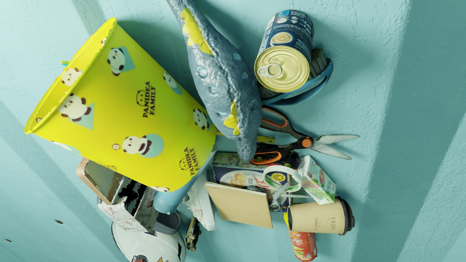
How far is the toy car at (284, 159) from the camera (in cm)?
72.7
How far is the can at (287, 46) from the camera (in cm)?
49.0
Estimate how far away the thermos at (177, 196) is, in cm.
77.4
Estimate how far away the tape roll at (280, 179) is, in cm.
72.1
